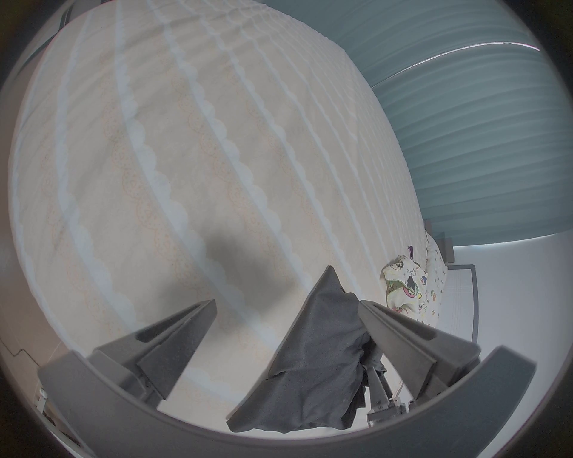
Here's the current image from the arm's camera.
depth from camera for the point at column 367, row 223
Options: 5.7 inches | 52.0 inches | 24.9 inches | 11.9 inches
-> 11.9 inches
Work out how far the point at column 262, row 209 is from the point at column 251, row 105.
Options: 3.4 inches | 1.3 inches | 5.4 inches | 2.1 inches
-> 5.4 inches
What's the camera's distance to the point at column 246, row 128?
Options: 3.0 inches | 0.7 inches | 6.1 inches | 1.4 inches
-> 6.1 inches
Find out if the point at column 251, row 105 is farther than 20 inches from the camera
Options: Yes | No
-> No
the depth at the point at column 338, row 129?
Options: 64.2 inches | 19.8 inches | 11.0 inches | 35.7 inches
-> 11.0 inches
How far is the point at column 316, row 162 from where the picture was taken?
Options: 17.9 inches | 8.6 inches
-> 8.6 inches
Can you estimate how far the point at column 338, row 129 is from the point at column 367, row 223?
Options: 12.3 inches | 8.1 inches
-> 8.1 inches
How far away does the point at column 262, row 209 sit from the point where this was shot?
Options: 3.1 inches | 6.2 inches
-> 6.2 inches
